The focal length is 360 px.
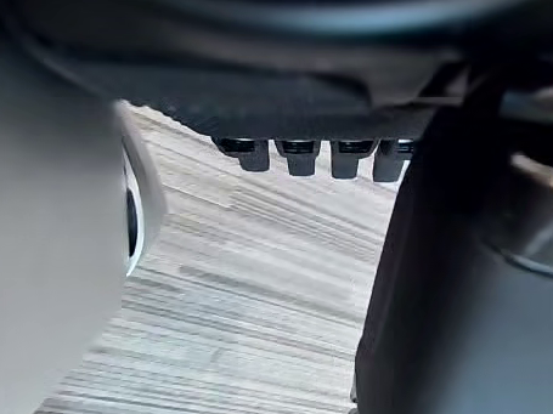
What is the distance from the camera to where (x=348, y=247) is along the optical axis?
704 millimetres

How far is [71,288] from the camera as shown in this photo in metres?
0.101

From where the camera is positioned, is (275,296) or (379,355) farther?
(275,296)

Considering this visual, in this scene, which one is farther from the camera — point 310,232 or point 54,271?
point 310,232

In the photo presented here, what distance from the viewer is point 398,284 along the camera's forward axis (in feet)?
0.192

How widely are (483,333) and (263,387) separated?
0.666 metres

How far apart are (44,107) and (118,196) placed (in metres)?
0.035

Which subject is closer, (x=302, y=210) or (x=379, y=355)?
(x=379, y=355)

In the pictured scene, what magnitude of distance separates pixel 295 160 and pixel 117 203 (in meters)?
0.064

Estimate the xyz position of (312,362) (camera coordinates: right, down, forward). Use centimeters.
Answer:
(6.7, 28.9, 66.2)

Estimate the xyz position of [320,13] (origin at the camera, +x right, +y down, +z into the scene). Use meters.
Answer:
(0.005, -0.023, 0.044)

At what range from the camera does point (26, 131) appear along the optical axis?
0.263 ft

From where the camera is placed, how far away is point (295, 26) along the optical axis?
0.045 metres

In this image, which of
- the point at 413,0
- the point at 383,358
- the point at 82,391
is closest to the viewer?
the point at 413,0

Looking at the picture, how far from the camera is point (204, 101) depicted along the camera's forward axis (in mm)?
70

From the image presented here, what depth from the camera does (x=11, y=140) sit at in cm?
7.7

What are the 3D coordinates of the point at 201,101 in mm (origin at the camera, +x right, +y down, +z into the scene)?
(-14, -19, 70)

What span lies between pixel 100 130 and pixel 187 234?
546mm

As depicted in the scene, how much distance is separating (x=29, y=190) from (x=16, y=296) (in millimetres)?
23

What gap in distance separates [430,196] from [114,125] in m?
0.088

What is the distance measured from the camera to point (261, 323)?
2.134 feet

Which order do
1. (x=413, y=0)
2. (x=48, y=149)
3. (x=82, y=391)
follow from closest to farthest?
(x=413, y=0) → (x=48, y=149) → (x=82, y=391)

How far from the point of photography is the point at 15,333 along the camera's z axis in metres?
0.087
